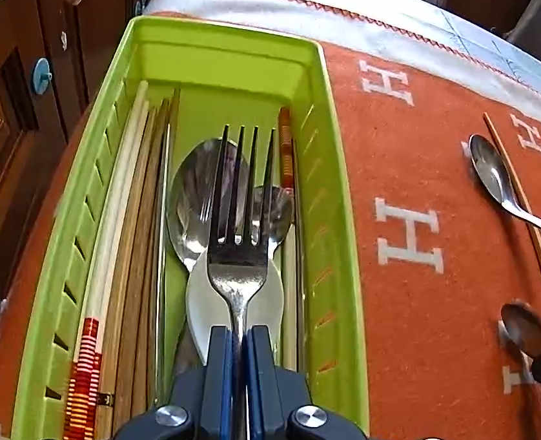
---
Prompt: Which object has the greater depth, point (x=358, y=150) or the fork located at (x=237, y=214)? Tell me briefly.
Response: The farther one is point (x=358, y=150).

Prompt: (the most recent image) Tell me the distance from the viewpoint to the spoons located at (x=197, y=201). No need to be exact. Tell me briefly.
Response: It's roughly 178 mm from the lens.

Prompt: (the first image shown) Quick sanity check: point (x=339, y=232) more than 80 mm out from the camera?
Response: Yes.

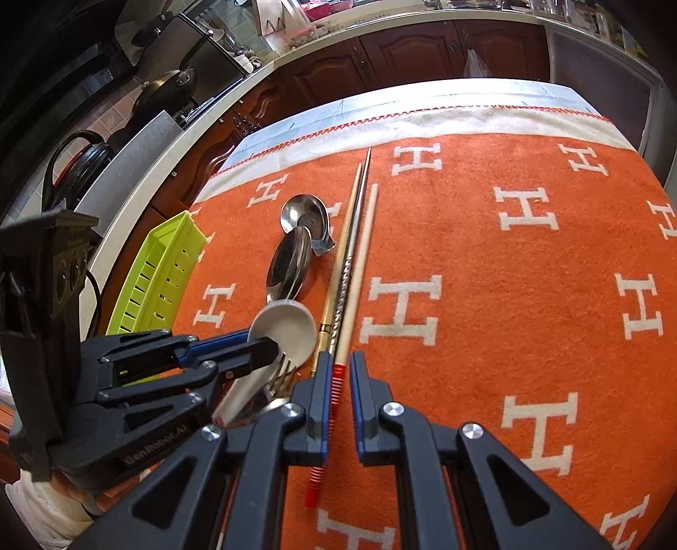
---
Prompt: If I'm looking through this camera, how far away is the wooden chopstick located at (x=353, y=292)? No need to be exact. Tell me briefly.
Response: It's about 165 mm away.

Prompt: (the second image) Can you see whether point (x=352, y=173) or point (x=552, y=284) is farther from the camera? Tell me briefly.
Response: Point (x=352, y=173) is further away.

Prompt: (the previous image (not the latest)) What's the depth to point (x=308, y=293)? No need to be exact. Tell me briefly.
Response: It's roughly 183 mm from the lens.

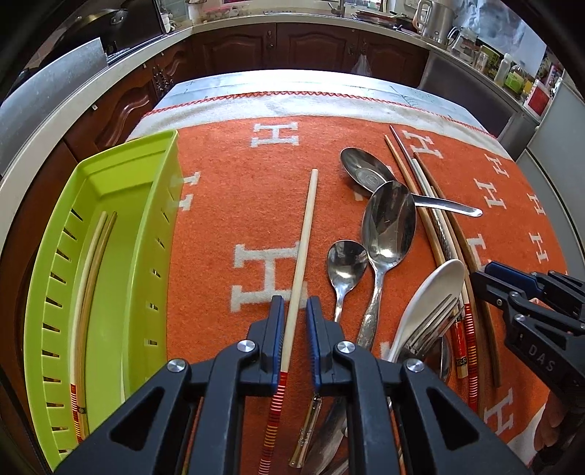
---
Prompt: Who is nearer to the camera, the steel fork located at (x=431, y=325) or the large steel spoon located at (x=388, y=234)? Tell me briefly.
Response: The steel fork, I think.

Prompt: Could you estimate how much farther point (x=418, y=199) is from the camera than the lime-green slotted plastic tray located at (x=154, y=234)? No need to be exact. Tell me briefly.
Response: Close to 33 mm.

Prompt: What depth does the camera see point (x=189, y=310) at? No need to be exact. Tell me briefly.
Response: Roughly 124 mm.

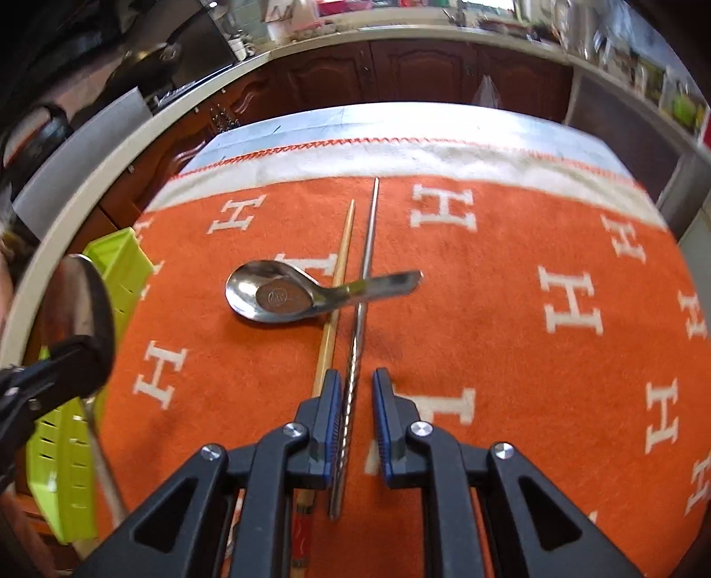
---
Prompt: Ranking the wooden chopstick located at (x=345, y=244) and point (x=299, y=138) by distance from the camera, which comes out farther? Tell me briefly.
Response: Point (x=299, y=138) is farther.

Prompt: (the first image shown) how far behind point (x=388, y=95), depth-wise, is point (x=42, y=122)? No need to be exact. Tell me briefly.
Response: Something like 53 mm.

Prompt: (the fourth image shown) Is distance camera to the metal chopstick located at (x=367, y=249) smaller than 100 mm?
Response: No.

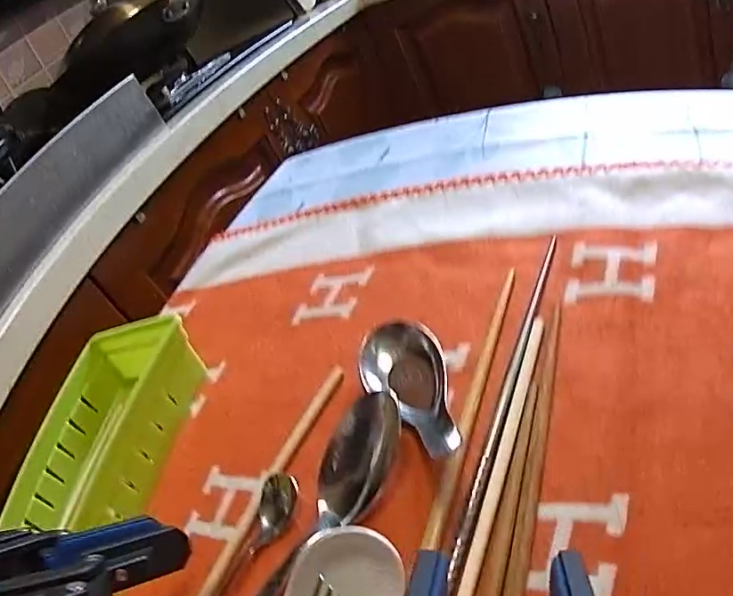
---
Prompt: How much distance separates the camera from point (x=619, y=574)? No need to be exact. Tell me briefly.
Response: Depth: 153 mm.

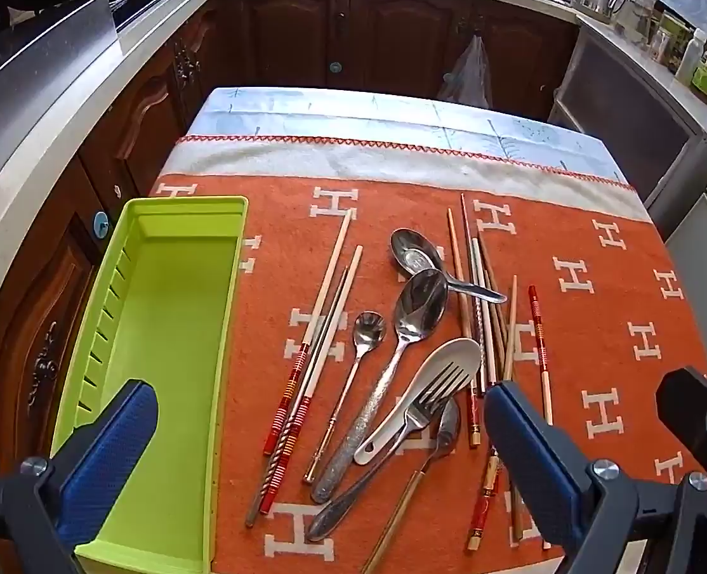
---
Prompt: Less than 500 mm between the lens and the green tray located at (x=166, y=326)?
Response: Yes.

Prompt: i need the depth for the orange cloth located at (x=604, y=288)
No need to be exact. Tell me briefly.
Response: Maybe 367 mm.

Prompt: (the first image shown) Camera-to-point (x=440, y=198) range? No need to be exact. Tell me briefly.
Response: Somewhere near 252 mm.

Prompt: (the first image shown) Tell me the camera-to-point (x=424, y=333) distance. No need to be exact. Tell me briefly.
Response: Point (x=424, y=333) sits about 196 mm away.

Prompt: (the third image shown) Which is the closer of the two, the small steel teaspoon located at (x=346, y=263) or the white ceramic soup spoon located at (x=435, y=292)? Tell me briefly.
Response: It's the white ceramic soup spoon.

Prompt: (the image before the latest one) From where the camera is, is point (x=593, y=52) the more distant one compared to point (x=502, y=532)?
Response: Yes.

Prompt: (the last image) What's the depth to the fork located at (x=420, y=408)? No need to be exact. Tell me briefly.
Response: Depth: 276 mm.

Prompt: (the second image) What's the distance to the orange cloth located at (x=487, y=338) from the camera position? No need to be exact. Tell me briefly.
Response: Looks like 122 mm.

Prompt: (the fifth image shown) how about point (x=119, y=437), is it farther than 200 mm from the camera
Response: Yes.

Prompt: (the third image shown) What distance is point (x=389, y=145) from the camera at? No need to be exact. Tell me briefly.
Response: The depth is 203 mm.

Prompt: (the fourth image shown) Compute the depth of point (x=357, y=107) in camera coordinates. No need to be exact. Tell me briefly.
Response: Around 317 mm.

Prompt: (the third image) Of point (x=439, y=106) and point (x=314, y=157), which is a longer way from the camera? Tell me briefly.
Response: The farther one is point (x=439, y=106).

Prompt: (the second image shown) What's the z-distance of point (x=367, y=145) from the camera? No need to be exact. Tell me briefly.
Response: About 249 mm.

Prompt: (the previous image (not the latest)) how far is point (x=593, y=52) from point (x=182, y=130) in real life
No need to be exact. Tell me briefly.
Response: The distance is about 779 mm.

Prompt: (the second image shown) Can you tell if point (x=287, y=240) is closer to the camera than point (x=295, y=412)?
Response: No.

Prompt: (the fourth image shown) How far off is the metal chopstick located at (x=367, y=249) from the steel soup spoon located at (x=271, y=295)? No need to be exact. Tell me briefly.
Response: My estimate is 66 mm.

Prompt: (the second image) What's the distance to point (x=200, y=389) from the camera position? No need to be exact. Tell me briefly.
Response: It's 106 mm away.

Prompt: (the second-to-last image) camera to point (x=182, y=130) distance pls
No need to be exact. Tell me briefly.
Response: That's 622 mm.

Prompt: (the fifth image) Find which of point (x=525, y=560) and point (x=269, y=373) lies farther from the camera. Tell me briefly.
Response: Point (x=269, y=373) is more distant.

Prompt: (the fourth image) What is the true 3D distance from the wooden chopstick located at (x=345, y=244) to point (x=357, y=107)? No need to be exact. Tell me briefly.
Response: Roughly 286 mm.

